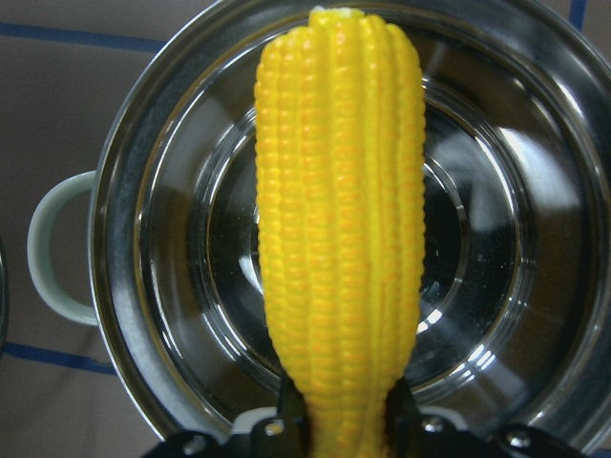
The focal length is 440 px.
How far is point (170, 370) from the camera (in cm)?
19.8
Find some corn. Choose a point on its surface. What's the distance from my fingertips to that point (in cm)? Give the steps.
Where the fingertips would meet: at (340, 390), depth ≈ 16.0 cm
Corn: at (340, 97), depth ≈ 11.5 cm
Ahead = object depth − fingertip depth = 11.5 − 16.0 = -4.5 cm
Right of the fingertips ≈ -0.4 cm
Down from the fingertips ≈ -9.2 cm
Total distance = √(ahead² + right² + down²) = √((-4.5)² + (-0.4)² + (-9.2)²) = 10.2 cm
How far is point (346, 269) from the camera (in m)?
0.120
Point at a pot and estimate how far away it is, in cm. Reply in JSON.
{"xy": [533, 162], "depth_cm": 23.3}
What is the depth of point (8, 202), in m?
0.335
